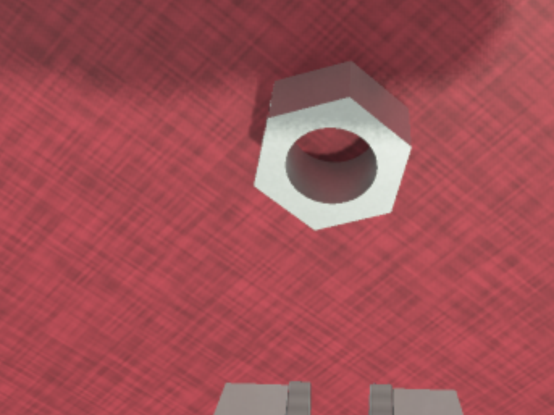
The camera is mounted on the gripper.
[request] Quick one: the nut at (x=336, y=181) or the point at (x=451, y=372), which is farther out from the camera?
[reply] the point at (x=451, y=372)
[request] In the actual world, the point at (x=131, y=107) is how far from the nut at (x=336, y=181)? No need to be exact.
[reply] ~4 centimeters
[request] Which object has the greater depth, the point at (x=33, y=391) or the point at (x=162, y=18)?
[reply] the point at (x=33, y=391)
[request] Checking: how far is the point at (x=57, y=341) from my camera right now? No need to be exact.
[reply] ~21 centimeters
[request] Give the depth of the point at (x=36, y=165) relative to the camera. No need to be exact.
[reply] ~19 centimeters
